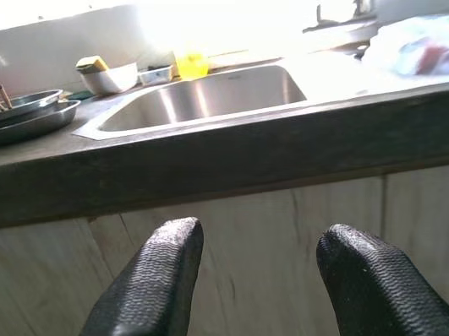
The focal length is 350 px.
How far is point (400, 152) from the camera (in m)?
0.382
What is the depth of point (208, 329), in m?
0.549
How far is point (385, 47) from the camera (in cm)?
53.5
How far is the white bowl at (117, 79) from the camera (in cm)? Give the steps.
True span ≈ 11.9 cm
Endpoints: (86, 87), (137, 75)
Apparent span = √((137 - 86)² + (87 - 75)²) = 52 px
Distance from the camera = focal length × true span / apparent span = 350 × 11.9 / 52 = 80.1 cm
